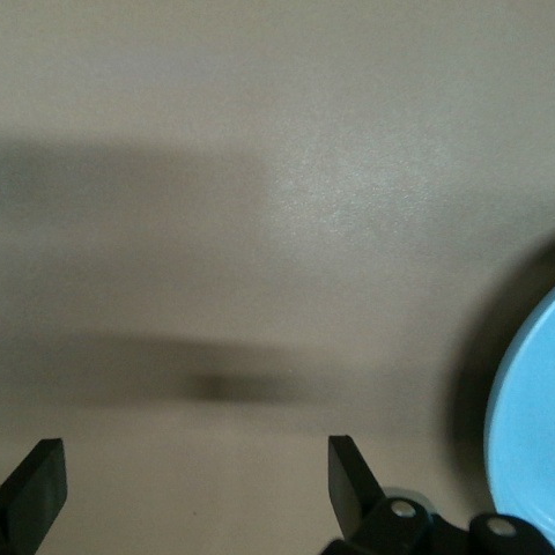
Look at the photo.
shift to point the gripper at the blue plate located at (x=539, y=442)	right 16 centimeters, down 3 centimeters
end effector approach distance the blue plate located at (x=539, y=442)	5 centimeters
